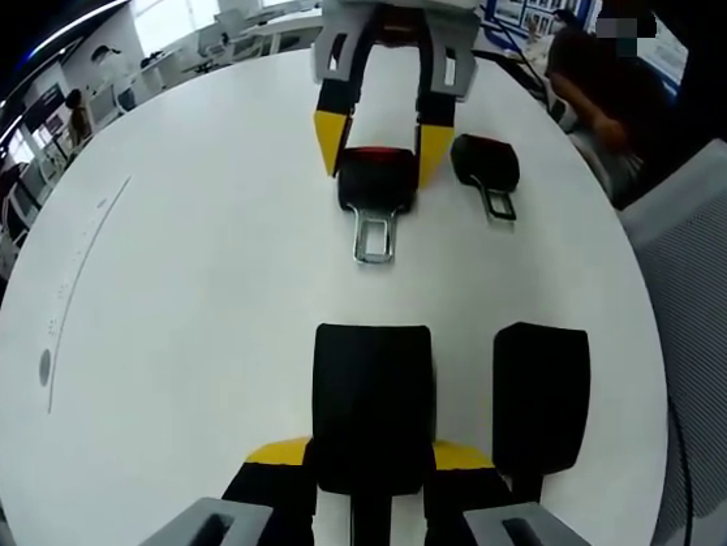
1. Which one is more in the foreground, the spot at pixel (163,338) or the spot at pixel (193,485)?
The spot at pixel (193,485) is closer.
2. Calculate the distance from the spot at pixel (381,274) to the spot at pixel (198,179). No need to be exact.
Approximately 20 cm.
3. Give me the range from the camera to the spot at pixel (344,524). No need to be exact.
9 cm, roughly.
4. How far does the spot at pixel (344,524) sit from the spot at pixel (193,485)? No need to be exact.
Straight line: 9 cm.
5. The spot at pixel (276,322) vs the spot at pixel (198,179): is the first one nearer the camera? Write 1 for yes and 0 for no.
1
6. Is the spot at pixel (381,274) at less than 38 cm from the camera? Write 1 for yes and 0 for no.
1
